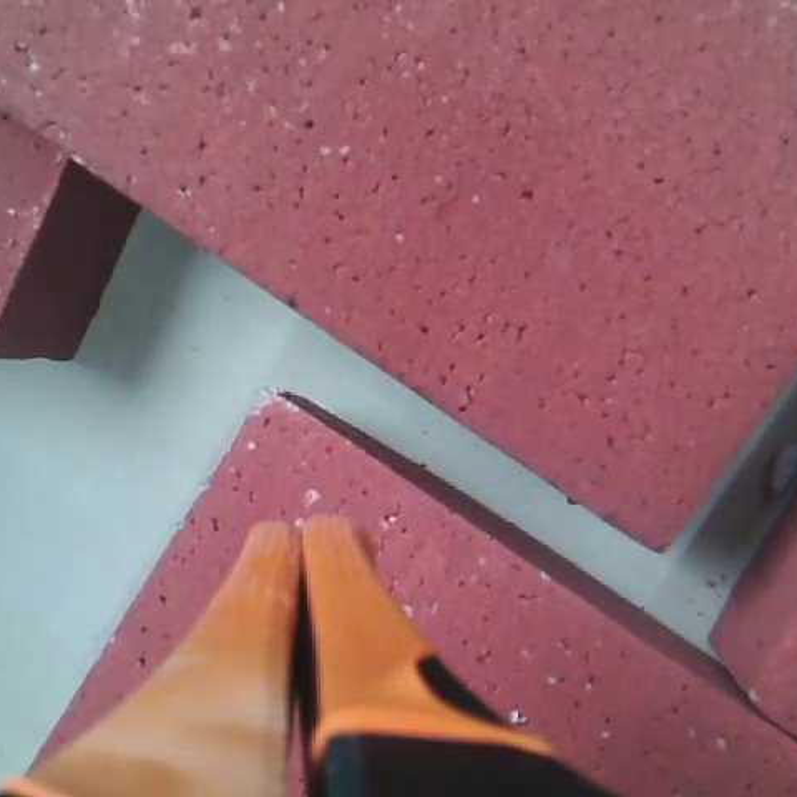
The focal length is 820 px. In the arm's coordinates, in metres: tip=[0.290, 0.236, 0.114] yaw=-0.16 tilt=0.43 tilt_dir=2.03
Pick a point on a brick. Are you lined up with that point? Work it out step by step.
Brick: pixel (631, 701)
Going straight down, the gripper lands at: (381, 495)
Offset right in the picture ≈ 0.057 m
Offset up in the picture ≈ -0.042 m
Picture right, in the arm's axes = (cos(yaw), sin(yaw)) = (cos(-0.16), sin(-0.16)) = (0.987, -0.159)
Picture up, in the arm's axes = (-sin(yaw), cos(yaw)) = (0.159, 0.987)
Move = offset right × picture right + offset up × picture up = 0.057 × (0.987, -0.159) + (-0.042) × (0.159, 0.987) = (0.050, -0.051) m
Goal = tip + move = (0.290, 0.236) + (0.050, -0.051) = (0.340, 0.185) m
Length of the move = √(0.050² + (-0.051)²) = 0.071 m
Lined up (within 0.02 m)? 0.071 ≥ 0.02, so no
